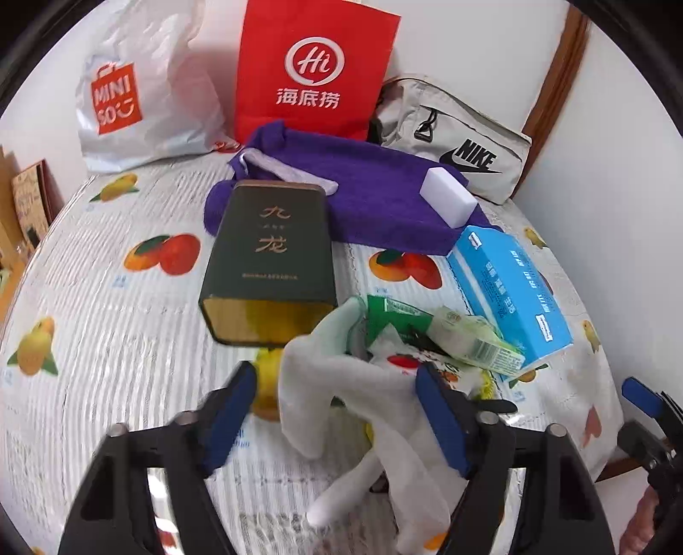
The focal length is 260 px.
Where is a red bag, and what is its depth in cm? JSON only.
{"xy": [323, 77], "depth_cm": 29.3}
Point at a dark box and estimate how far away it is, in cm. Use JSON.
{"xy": [269, 280], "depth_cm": 14.0}
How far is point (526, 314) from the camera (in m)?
0.19
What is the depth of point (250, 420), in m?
0.15
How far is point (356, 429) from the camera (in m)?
0.16
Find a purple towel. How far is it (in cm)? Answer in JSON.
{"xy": [368, 185], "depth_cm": 34.5}
